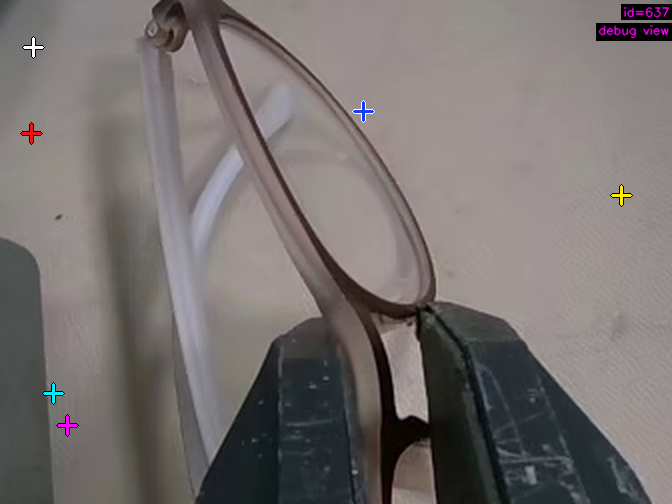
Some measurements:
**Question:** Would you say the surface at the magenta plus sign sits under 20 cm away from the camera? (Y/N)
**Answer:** Y

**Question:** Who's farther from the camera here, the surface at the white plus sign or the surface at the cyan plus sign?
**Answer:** Seen from the camera, of the surface at the white plus sign and the surface at the cyan plus sign the further one is the surface at the white plus sign.

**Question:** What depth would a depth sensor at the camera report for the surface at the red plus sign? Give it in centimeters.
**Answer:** The z-distance from the camera to the surface at the red plus sign is 13.2 cm.

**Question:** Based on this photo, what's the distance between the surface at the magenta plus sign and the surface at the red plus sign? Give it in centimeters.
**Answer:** A string stretched from the surface at the magenta plus sign to the surface at the red plus sign would measure 5.1 cm.

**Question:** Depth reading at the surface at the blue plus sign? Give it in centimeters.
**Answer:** The distance between the lens and the surface at the blue plus sign is 13.5 cm.

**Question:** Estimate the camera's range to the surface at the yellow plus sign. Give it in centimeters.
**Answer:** From where the picture was taken, the surface at the yellow plus sign is about 13.0 cm away.

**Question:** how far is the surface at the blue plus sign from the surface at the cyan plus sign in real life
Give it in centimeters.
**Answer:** The surface at the cyan plus sign and the surface at the blue plus sign sit about 6.8 cm from each other.

